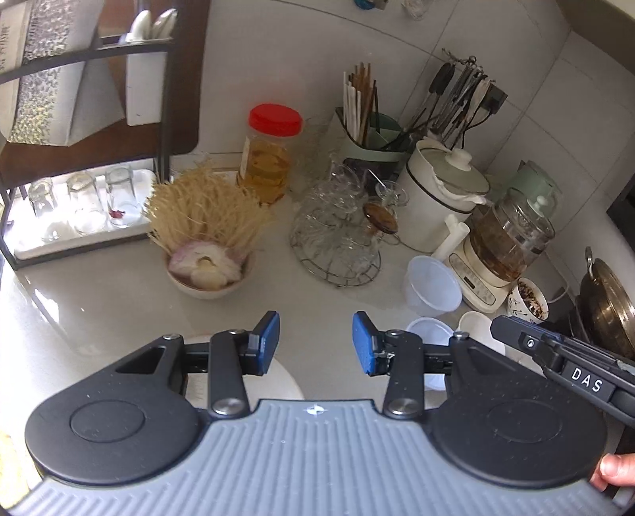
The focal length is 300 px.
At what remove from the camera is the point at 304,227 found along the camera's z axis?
0.427 meters

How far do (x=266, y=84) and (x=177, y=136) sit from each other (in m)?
0.182

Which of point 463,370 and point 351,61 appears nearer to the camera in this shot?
point 463,370

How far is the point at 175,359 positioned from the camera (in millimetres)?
80

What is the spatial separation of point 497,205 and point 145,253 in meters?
0.660

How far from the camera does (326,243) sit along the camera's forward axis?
1.407 feet

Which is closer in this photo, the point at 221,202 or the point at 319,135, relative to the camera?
the point at 221,202

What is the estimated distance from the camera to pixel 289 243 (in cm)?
50.7

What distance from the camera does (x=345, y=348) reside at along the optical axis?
1.335 feet

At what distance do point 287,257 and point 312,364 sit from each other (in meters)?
0.183

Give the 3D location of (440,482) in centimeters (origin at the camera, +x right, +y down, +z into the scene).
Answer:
(2.2, 4.1, 3.7)

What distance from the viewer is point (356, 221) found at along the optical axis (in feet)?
1.335

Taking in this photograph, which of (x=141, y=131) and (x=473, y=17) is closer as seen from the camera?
(x=141, y=131)

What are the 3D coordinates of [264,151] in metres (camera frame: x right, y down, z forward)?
(-0.090, -0.166, 0.480)

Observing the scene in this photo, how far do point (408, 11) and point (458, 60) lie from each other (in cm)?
16.5

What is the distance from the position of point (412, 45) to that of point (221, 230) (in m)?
0.537

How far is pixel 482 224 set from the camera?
0.570 meters

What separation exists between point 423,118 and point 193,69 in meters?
0.525

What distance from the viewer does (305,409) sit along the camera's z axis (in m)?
0.060

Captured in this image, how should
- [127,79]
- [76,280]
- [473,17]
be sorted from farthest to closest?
[473,17], [76,280], [127,79]

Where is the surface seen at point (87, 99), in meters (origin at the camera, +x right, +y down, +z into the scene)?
(-0.258, -0.169, 0.226)

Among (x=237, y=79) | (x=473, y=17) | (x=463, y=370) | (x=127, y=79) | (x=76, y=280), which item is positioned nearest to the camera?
(x=463, y=370)

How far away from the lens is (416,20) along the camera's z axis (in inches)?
16.87
